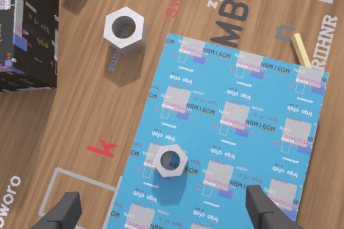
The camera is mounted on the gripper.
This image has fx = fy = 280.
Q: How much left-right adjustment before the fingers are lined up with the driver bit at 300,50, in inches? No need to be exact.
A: Roughly 5in right.
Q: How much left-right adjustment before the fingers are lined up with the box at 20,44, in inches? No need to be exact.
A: Roughly 5in left.
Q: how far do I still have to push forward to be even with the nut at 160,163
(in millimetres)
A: Roughly 59mm.
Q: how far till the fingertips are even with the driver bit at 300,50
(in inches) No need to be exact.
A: The driver bit at 300,50 is 5in ahead.
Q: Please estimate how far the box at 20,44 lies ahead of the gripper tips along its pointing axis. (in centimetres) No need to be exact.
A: Approx. 10cm.
